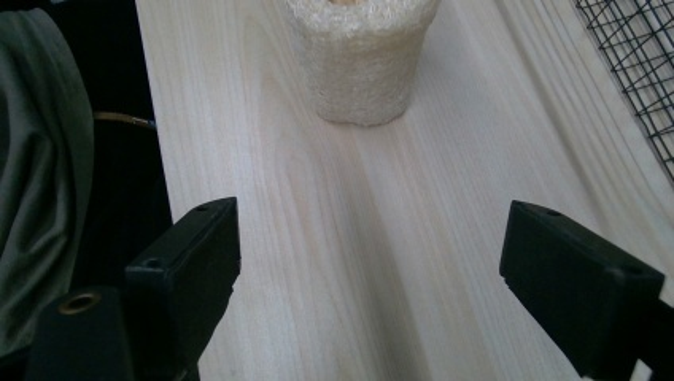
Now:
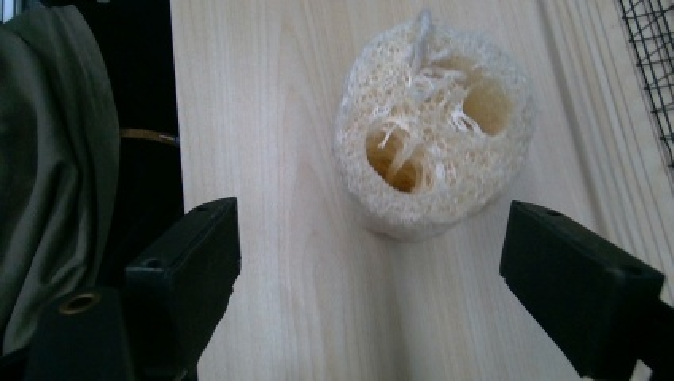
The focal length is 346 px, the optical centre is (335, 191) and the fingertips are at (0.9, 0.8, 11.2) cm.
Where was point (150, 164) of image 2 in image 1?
[125, 142]
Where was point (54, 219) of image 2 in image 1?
[31, 190]
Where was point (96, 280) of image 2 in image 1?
[77, 251]
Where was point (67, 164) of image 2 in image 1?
[40, 135]
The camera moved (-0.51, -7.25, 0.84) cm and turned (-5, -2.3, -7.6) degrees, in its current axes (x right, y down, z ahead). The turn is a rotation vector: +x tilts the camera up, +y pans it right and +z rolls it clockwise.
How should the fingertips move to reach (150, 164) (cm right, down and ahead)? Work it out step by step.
Same point in image 1: (125, 142)
Lens distortion: small
Corrected for the turn = (125, 142) rotated by (5, 2.3, 7.6) degrees = (150, 86)
Disparity in y = 86 - 164 = -78 px
Pixels from centre = 86 - 191 = -105 px
Depth = (focal length × move down - pixels from centre × move ahead) / disparity = (346 × (-7.25) - (-105) × 0.84) / (-78) = (-2508.5 - (-88.2)) / (-78) = -2420.3 / (-78) = 31.0 cm
Right of the camera = (x - centre x) × depth / focal length = (150 - 335) × 31.0 / 346 = -16.6 cm
Down from the camera = (y - centre y) × depth / focal length = (164 - 191) × 31.0 / 346 = -2.4 cm
From the fingertips = (right, down, depth) - fingertips = (-16.6, -2.4, 31.0) - (0.9, 0.8, 11.2) = (-17.5, -3.2, 19.8) cm
Would the fingertips close on that exact spot? no
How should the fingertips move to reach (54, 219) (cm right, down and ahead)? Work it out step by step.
Same point in image 1: (31, 190)
Lens distortion: small
Corrected for the turn = (31, 190) rotated by (5, 2.3, 7.6) degrees = (57, 122)
Disparity in y = 122 - 219 = -97 px
Pixels from centre = 122 - 191 = -69 px
Depth = (focal length × move down - pixels from centre × move ahead) / disparity = (346 × (-7.25) - (-69) × 0.84) / (-97) = (-2508.5 - (-57.96)) / (-97) = -2450.54 / (-97) = 25.3 cm
Right of the camera ≈ -20.8 cm
Down from the camera ≈ 2.1 cm
From the fingertips = (right, down, depth) - fingertips = (-20.8, 2.1, 25.3) - (0.9, 0.8, 11.2) = (-21.7, 1.3, 14.1) cm
Would the fingertips close on that exact spot? no
